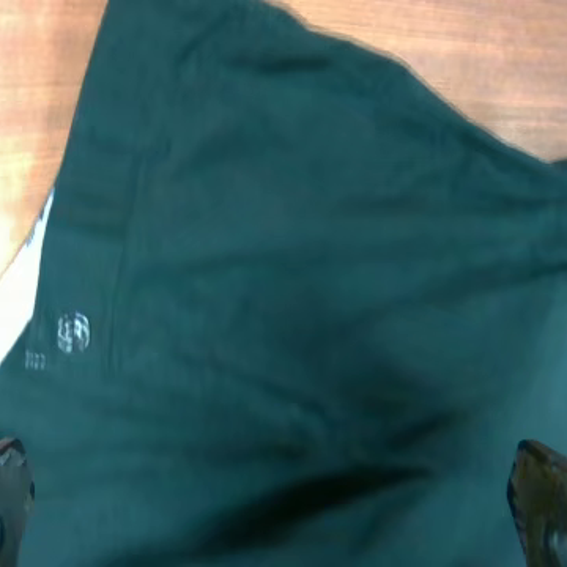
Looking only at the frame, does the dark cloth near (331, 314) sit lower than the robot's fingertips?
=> no
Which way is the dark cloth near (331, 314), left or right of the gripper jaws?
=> right
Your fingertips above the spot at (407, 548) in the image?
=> yes
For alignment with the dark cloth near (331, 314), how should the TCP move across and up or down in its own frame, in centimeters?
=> right by 3.6, then down by 8.7
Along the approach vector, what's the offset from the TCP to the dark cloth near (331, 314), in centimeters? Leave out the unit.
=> 21.2
